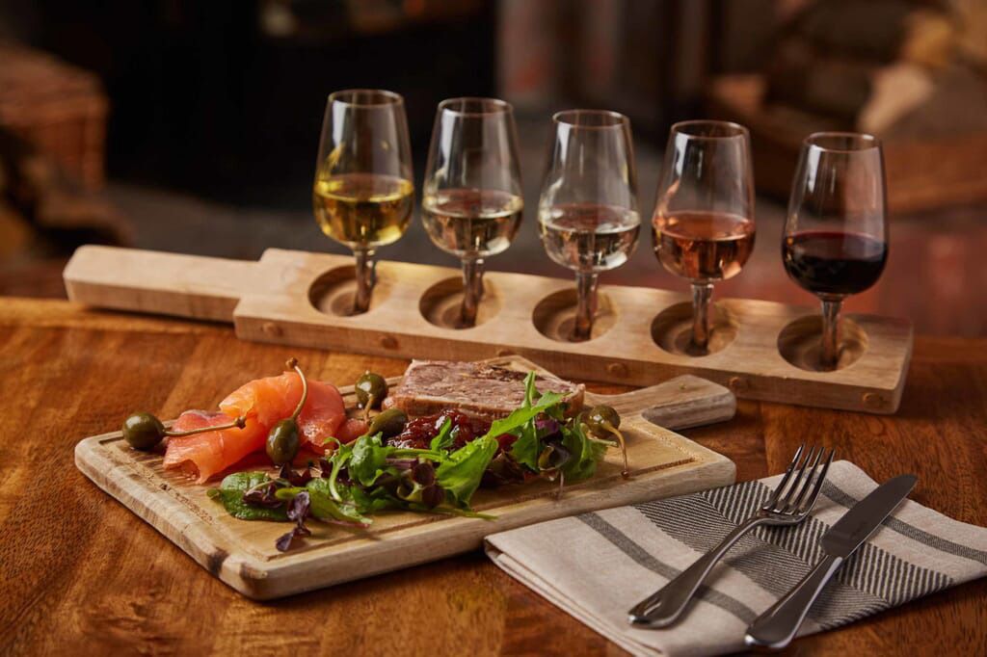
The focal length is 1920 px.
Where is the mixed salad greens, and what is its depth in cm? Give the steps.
Pixel: (425, 469)
Edge pixels: (227, 508), (618, 425)
Size in the image = sqrt((618 - 227)^2 + (508 - 425)^2) = 400 px
Physical size ≈ 21.1 cm
Distance from the camera = focal length * physical size / size in the image = 1920 * 21.1 / 400 = 101.3 cm
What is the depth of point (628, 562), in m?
0.982
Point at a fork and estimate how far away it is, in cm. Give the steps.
Pixel: (769, 513)
Edge pixels: (639, 625), (834, 452)
Size in the image = sqrt((834 - 639)^2 + (625 - 452)^2) = 261 px
Physical size ≈ 13.7 cm
Distance from the camera = focal length * physical size / size in the image = 1920 * 13.7 / 261 = 100.8 cm
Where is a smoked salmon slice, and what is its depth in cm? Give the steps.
Pixel: (258, 423)
Edge pixels: (166, 451), (341, 400)
Size in the image = sqrt((341 - 166)^2 + (451 - 400)^2) = 182 px
Physical size ≈ 10.3 cm
Distance from the camera = focal length * physical size / size in the image = 1920 * 10.3 / 182 = 108.7 cm
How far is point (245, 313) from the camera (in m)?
1.300
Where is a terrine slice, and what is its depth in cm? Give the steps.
Pixel: (471, 390)
Edge pixels: (393, 390), (584, 390)
Size in the image = 584 - 393 = 191 px
Physical size ≈ 11.1 cm
Distance from the camera = focal length * physical size / size in the image = 1920 * 11.1 / 191 = 111.6 cm
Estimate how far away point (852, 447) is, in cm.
114.8
